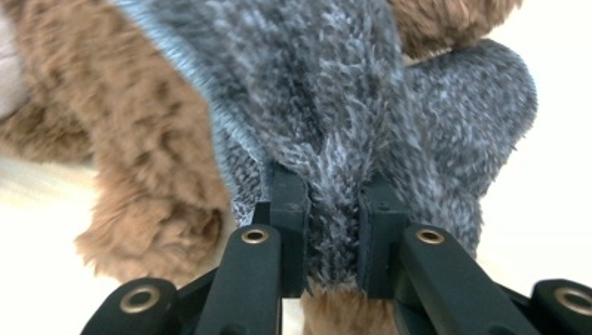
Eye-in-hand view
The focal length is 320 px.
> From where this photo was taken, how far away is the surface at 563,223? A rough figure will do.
It's about 17 centimetres away.
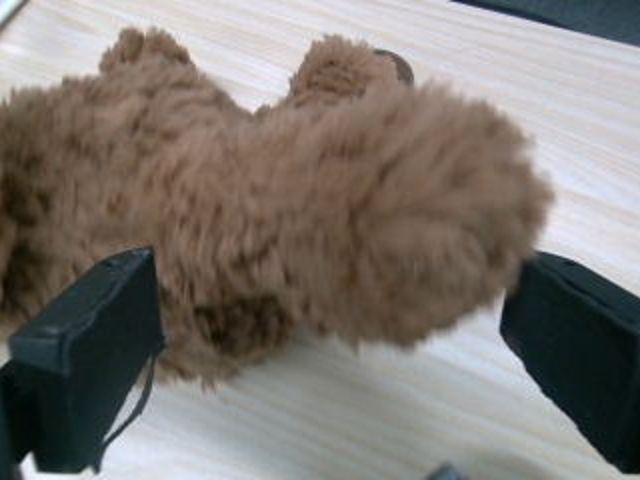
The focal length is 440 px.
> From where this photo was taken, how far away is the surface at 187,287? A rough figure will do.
It's about 14 centimetres away.
